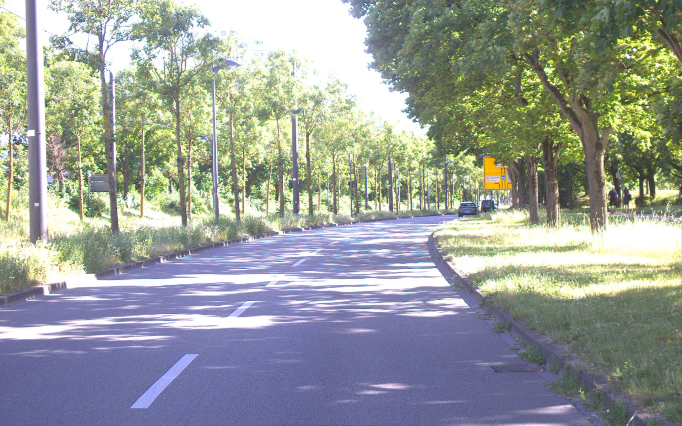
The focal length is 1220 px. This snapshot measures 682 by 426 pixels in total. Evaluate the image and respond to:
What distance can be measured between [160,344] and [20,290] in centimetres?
577

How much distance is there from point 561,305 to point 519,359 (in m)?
2.76

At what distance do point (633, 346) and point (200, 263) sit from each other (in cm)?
1838

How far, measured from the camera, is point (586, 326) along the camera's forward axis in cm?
1182

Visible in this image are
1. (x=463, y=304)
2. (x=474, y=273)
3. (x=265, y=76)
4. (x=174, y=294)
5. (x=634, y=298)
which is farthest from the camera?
(x=265, y=76)

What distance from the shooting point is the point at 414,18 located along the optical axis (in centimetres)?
3000

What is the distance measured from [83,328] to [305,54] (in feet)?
177

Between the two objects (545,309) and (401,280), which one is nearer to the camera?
(545,309)

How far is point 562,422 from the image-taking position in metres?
8.29

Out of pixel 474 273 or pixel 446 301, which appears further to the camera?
pixel 474 273

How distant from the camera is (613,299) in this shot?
49.6ft

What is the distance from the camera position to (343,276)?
23.5 m

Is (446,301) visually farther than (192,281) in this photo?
No

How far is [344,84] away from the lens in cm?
6724

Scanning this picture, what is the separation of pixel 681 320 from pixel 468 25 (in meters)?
17.3

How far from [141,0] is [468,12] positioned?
749 cm

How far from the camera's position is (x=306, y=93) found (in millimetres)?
57291

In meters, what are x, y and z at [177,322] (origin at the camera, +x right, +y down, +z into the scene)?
(-1.96, 1.38, 14.81)

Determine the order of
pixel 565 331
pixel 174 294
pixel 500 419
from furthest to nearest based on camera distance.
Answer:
pixel 174 294 > pixel 565 331 > pixel 500 419

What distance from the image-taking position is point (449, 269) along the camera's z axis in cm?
2518

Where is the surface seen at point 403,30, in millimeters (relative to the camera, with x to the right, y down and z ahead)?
(1629, -4430, 30455)

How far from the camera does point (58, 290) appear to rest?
1914 centimetres

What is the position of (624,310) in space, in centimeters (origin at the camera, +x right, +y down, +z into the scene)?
(308, 109, 1311)
